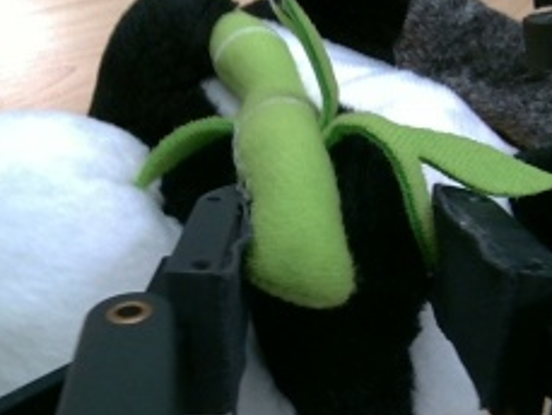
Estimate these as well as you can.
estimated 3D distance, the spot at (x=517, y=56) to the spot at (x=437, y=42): 4.5 centimeters
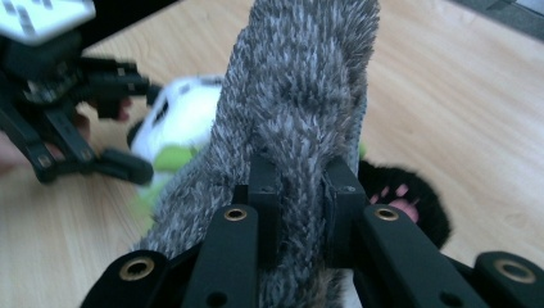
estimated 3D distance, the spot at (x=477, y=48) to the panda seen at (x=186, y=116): 32.5 centimeters
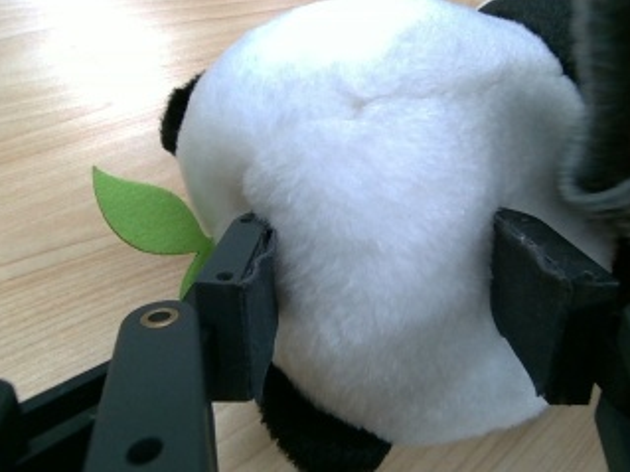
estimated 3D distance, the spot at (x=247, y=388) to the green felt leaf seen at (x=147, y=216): 12.6 centimeters
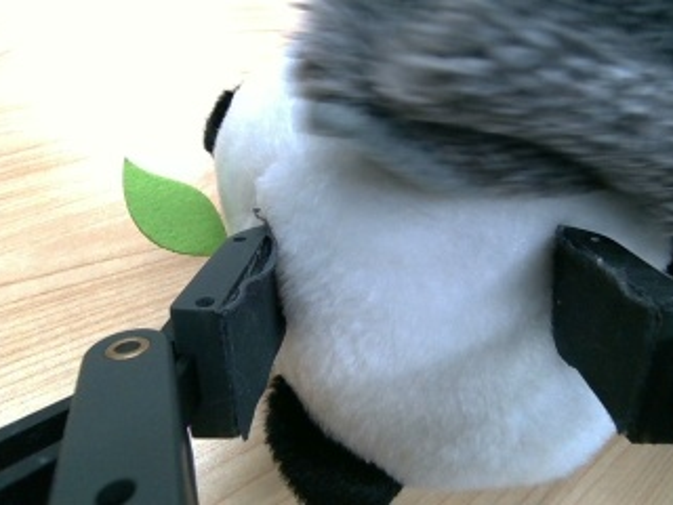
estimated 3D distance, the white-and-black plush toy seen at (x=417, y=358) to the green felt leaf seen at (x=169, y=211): 14.2 centimeters
